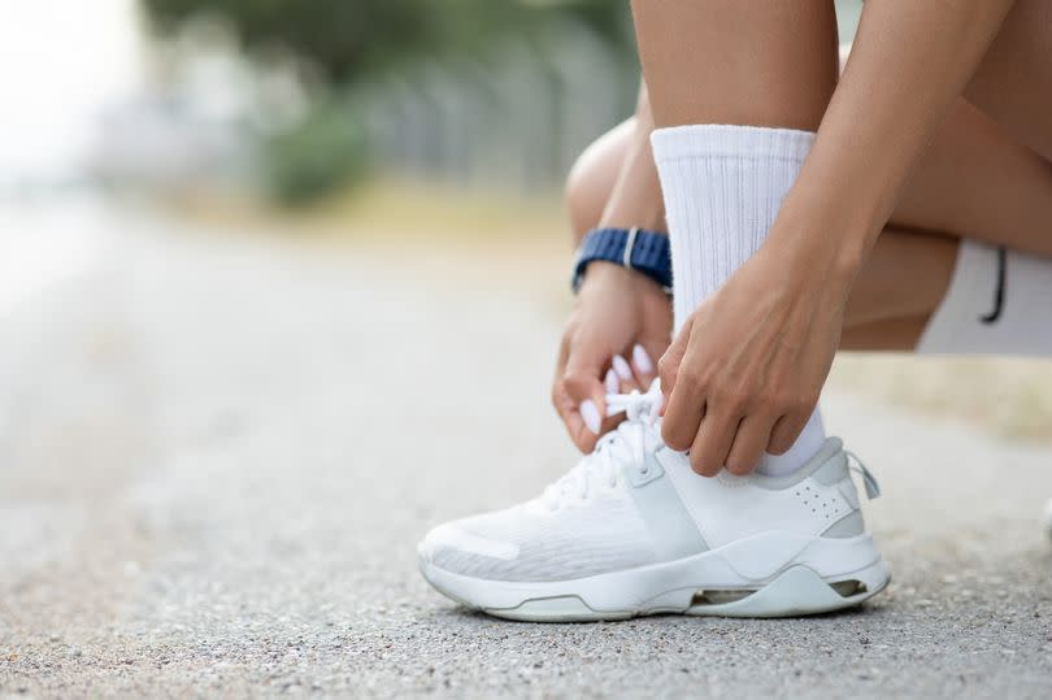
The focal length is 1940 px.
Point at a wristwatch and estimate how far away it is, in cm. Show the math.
Location: (626, 253)
Edge pixels: (578, 251), (670, 256)
Span in the image = sqrt((670 - 578)^2 + (256 - 251)^2) = 92 px
Real span ≈ 5.9 cm
Depth = focal length * real span / span in the image = 1940 * 5.9 / 92 = 124.4 cm
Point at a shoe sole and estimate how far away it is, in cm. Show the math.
Location: (692, 583)
Edge pixels: (439, 591), (887, 572)
Span in the image = sqrt((887 - 439)^2 + (591 - 572)^2) = 448 px
Real span ≈ 26.6 cm
Depth = focal length * real span / span in the image = 1940 * 26.6 / 448 = 115.2 cm
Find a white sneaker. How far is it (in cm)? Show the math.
Location: (664, 537)
Edge pixels: (418, 548), (863, 529)
Span in the image = sqrt((863 - 418)^2 + (548 - 529)^2) = 445 px
Real span ≈ 26.4 cm
Depth = focal length * real span / span in the image = 1940 * 26.4 / 445 = 115.1 cm
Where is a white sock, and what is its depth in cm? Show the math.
Location: (726, 218)
Edge pixels: (711, 125), (773, 473)
Span in the image = sqrt((773 - 711)^2 + (473 - 125)^2) = 353 px
Real span ≈ 20.2 cm
Depth = focal length * real span / span in the image = 1940 * 20.2 / 353 = 111.0 cm
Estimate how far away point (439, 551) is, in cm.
118.5
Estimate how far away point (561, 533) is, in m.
1.16
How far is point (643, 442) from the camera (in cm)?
115.7
